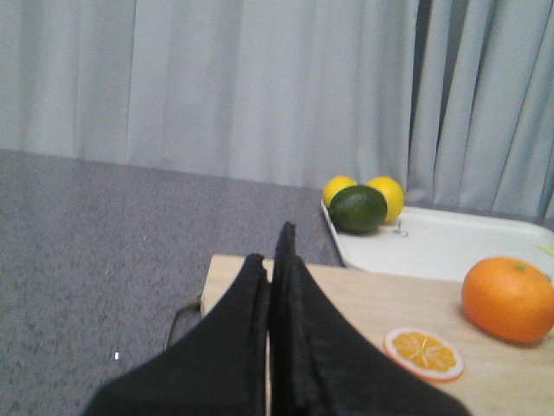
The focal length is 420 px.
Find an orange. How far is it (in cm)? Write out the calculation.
Position in the image: (506, 294)
Edge pixels: (507, 256), (507, 340)
Apparent span = 340 - 256 = 84 px
Real span: about 6.9 cm
Distance from the camera = focal length * real span / apparent span = 420 * 6.9 / 84 = 34.5 cm
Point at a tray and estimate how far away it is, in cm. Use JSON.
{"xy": [429, 243], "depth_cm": 59.4}
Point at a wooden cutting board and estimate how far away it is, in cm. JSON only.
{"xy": [506, 380], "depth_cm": 30.2}
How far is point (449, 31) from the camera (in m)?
0.752
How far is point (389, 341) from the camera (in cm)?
32.1
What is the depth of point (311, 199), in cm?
73.6
